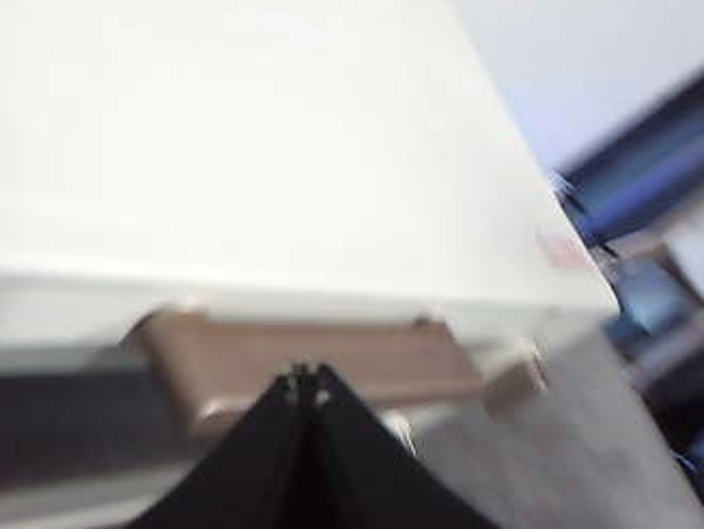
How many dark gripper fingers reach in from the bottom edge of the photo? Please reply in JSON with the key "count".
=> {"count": 2}
I'd like the distance from the camera to point (397,383). No need to be exact. Say it as you would aloud.
=> twenty-eight centimetres
Which is the more distant of the handle at (360,360) and point (588,489)?
=> point (588,489)
Looking at this photo, would you say point (308,147) is nearer to the camera than point (606,373)?
=> yes
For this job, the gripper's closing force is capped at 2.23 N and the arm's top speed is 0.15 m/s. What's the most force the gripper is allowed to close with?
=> The gripper's closing force is capped at 2.23 N.
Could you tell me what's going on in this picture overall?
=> It's a blurry, tilted close-up in which a big, bright white surface fills much of the view, with a brown bar-like piece along its lower edge. A dark gripper points in from the bottom, and a jumble of blurred blue and pale shapes sits off to the right.
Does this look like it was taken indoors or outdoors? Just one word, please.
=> Indoors
